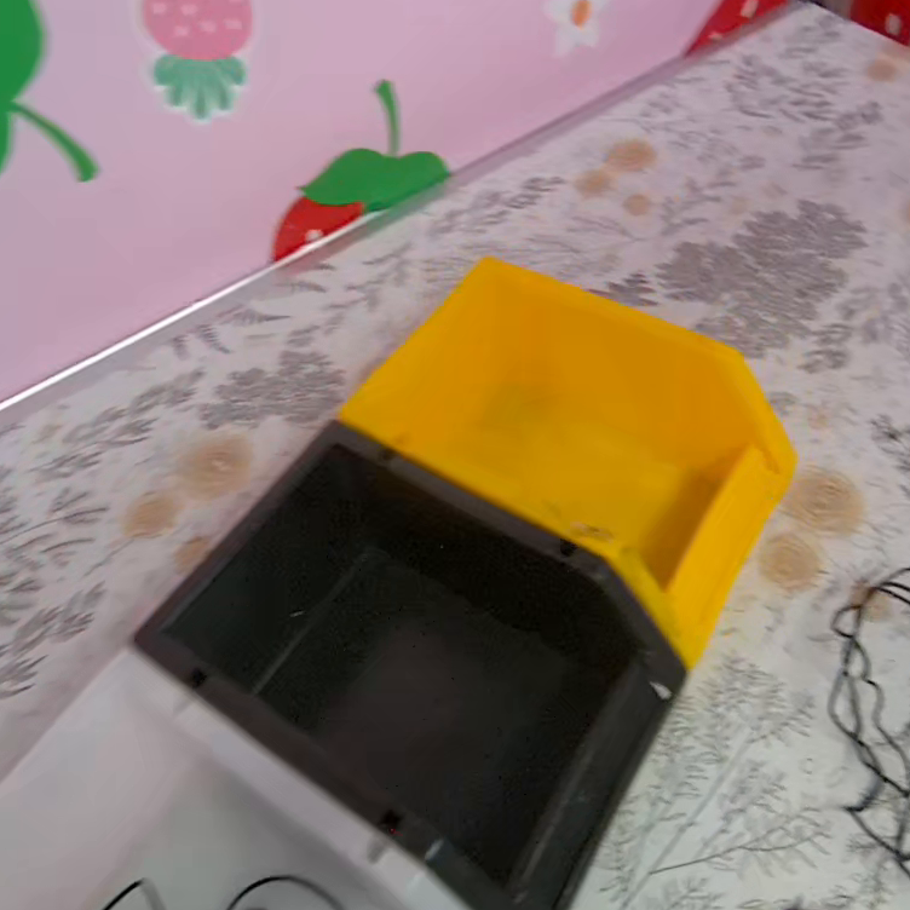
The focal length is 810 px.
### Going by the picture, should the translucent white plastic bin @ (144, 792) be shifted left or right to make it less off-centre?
right

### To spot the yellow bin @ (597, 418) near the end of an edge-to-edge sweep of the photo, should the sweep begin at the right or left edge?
left

